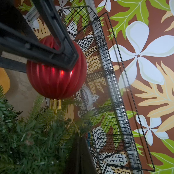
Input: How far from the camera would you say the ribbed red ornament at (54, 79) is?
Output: 75 mm.
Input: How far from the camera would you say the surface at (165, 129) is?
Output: 348 mm.
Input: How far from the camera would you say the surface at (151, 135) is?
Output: 366 mm.
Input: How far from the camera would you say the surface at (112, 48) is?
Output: 412 mm.
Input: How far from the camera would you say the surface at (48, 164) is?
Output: 96 mm.
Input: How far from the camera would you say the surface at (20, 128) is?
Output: 107 mm.
